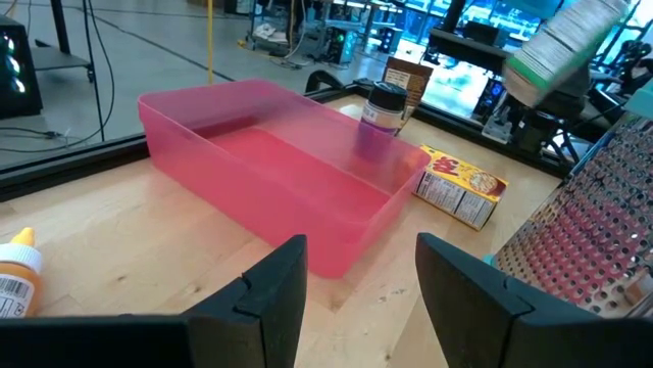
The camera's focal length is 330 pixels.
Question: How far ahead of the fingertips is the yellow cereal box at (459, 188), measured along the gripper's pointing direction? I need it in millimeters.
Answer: Around 253 mm

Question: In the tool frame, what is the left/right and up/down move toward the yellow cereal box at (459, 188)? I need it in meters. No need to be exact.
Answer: Right by 0.14 m / down by 0.07 m

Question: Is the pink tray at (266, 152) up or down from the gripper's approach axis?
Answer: Down

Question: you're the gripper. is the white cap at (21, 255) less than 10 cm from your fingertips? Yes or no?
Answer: No

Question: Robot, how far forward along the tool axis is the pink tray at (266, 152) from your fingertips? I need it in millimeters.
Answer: Around 312 mm

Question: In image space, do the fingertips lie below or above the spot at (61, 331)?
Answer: Above

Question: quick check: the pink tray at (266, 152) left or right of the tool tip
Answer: Left

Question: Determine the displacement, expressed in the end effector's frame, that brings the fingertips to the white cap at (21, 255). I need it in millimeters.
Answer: Left by 187 mm / down by 45 mm / forward by 66 mm

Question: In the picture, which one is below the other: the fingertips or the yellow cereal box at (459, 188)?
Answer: The fingertips

